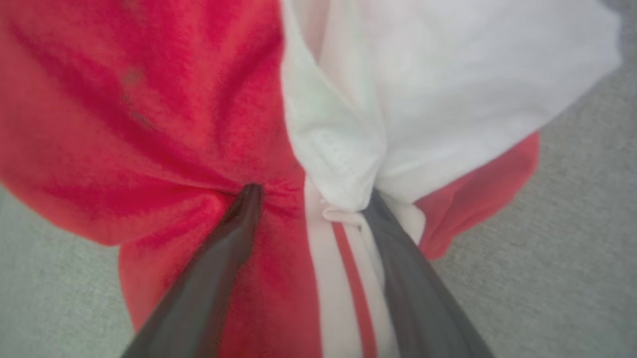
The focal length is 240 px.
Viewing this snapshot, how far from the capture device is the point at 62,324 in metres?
0.118

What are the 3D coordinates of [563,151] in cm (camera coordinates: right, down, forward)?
(8.3, -0.7, 7.8)

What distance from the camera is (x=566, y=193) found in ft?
0.255

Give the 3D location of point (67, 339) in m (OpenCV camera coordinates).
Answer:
(-0.133, 0.091, 0.120)

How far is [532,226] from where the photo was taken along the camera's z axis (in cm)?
8.0

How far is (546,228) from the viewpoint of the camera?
0.260ft

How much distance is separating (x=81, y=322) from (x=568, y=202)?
0.218m

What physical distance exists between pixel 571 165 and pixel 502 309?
55 millimetres

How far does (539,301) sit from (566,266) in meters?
0.015

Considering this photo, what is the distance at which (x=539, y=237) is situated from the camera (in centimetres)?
8.0

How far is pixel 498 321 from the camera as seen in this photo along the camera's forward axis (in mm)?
84

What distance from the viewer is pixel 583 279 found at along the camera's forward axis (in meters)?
0.080

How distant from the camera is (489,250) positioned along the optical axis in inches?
3.24

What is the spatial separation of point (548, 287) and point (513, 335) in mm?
22

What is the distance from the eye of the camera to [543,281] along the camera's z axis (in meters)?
0.081

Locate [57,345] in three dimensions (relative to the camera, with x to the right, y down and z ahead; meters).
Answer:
(-0.142, 0.097, 0.122)
